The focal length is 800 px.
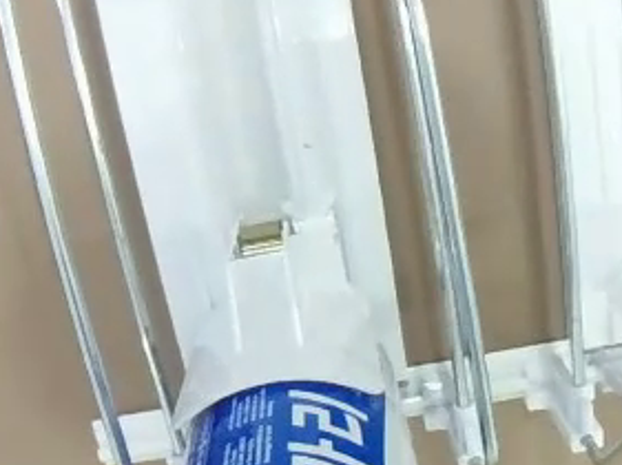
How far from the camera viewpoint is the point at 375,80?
0.215 metres

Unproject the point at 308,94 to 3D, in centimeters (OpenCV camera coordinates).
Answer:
(-0.1, -3.7, 21.0)

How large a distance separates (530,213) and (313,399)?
10.5 centimetres

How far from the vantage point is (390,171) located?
22.1 centimetres

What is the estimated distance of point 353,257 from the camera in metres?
0.222

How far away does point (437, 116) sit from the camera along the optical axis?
21.7cm

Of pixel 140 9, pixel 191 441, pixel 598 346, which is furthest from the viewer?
pixel 598 346

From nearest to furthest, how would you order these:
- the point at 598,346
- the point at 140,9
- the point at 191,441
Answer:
1. the point at 191,441
2. the point at 140,9
3. the point at 598,346

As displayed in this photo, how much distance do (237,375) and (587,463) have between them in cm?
14.9

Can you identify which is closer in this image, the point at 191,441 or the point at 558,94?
the point at 191,441

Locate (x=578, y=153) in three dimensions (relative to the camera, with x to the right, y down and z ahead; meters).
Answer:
(0.074, -0.023, 0.215)

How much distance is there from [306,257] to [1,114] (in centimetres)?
9.8

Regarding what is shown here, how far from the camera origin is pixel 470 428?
234 millimetres

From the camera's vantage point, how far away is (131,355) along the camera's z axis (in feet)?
0.776

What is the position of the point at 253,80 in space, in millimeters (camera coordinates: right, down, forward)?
(-15, -40, 209)

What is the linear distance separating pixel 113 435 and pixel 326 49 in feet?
0.427

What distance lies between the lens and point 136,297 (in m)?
0.228

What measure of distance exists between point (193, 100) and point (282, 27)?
30mm

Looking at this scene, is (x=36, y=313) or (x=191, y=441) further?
(x=36, y=313)

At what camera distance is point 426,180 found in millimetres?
222

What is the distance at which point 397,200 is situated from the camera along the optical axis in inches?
8.78

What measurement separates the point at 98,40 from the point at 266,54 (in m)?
0.046

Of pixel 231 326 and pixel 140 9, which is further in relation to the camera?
pixel 140 9
